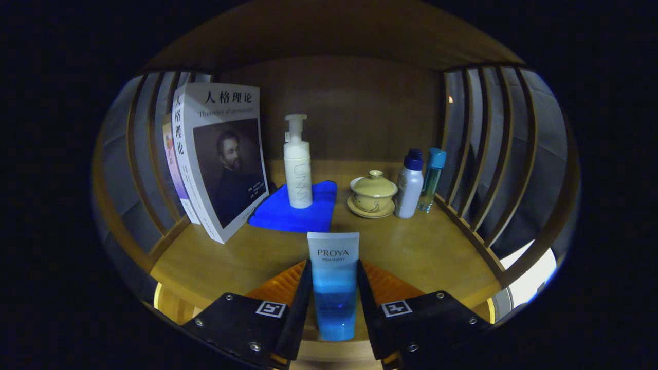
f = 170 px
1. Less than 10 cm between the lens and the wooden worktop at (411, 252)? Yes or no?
no
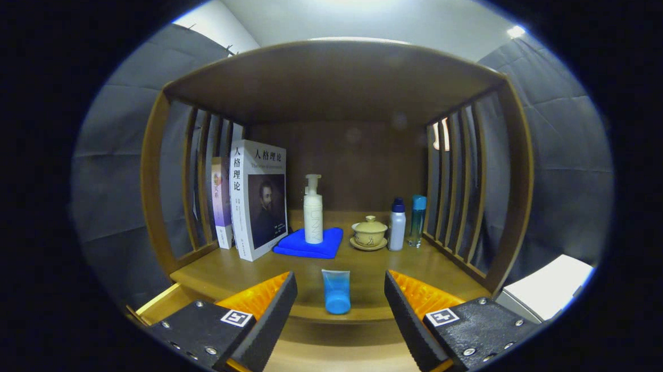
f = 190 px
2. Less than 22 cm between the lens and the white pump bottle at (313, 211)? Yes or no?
no
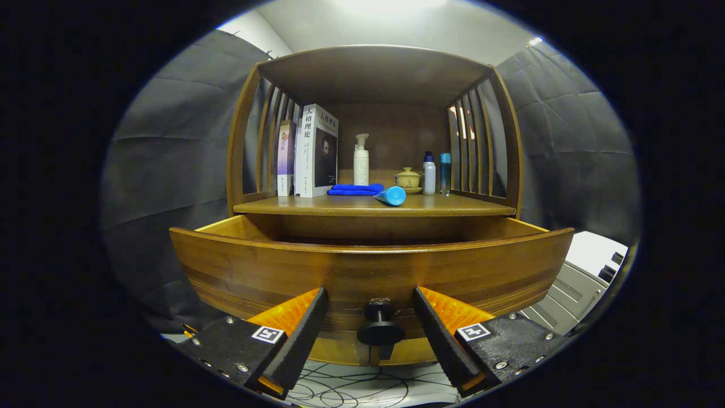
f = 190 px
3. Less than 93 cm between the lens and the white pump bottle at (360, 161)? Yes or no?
yes
